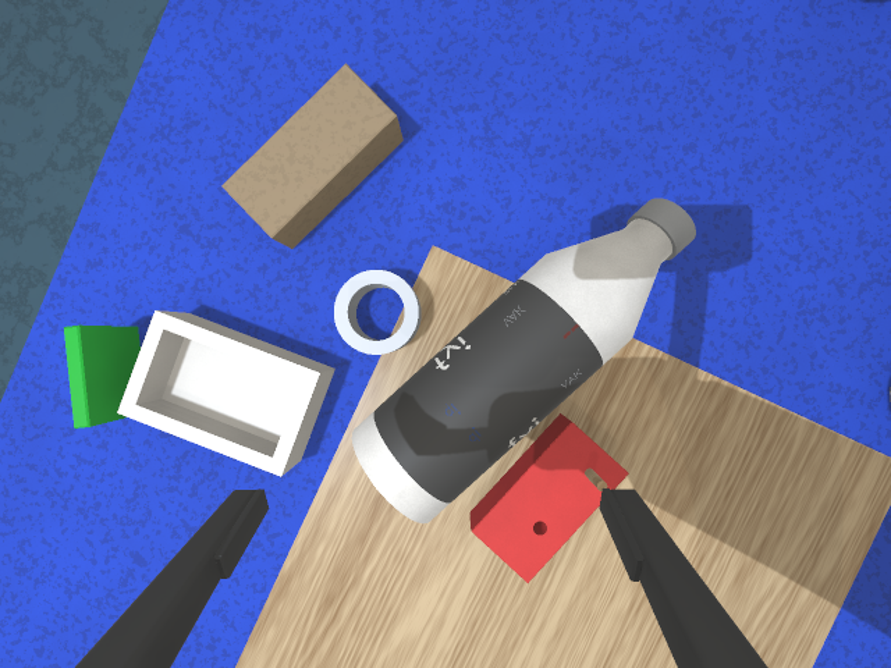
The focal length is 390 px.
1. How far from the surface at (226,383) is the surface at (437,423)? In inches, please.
5.5
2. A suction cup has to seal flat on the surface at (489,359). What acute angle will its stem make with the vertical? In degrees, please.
25
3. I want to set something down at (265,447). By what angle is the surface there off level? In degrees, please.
88
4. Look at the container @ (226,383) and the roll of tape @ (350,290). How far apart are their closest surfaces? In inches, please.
0.8
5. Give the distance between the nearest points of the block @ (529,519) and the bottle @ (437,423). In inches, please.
0.6
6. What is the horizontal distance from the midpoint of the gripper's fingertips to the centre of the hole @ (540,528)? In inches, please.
3.1
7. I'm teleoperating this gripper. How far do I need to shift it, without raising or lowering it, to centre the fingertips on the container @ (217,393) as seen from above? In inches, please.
4.9
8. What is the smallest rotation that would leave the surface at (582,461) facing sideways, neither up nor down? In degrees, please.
89
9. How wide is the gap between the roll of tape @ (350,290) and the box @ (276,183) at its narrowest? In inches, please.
1.7
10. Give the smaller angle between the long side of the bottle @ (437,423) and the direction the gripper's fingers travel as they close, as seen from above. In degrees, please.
41
